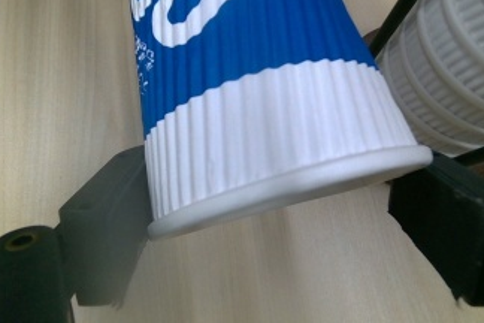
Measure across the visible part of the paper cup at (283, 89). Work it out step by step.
Physical size ≈ 5.0 cm
Edges: (142, 101), (383, 81)
Apparent size = √((383 − 142)² + (101 − 81)²) = 242 px
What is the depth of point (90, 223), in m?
0.06
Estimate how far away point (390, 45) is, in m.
0.15
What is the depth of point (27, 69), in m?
0.19
